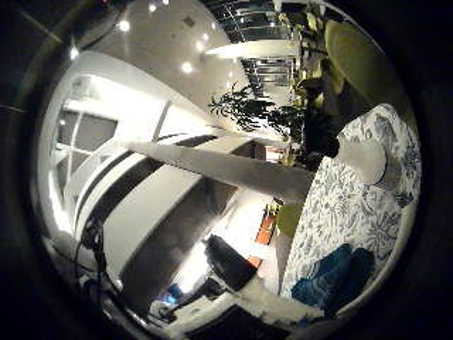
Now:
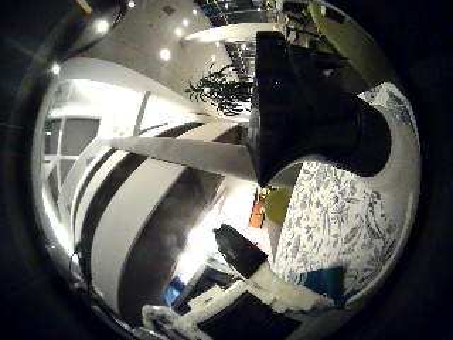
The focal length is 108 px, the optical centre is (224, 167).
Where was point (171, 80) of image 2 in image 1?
[192, 92]
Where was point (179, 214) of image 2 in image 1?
[189, 222]
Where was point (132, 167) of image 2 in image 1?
[147, 171]
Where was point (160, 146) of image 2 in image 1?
[178, 154]
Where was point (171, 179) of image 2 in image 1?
[187, 187]
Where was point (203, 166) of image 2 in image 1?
[217, 176]
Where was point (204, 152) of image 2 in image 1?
[221, 163]
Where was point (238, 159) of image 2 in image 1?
[251, 171]
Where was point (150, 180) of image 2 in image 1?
[166, 185]
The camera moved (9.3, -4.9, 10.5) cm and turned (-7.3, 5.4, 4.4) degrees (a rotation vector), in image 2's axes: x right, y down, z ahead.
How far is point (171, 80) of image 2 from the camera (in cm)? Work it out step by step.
Match in image 1: (192, 92)
Lens distortion: too large to triangulate
Depth by eye ≈ 266.9 cm
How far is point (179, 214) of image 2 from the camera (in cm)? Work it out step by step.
Match in image 1: (189, 222)
Lens distortion: too large to triangulate
Depth by eye ≈ 213.3 cm
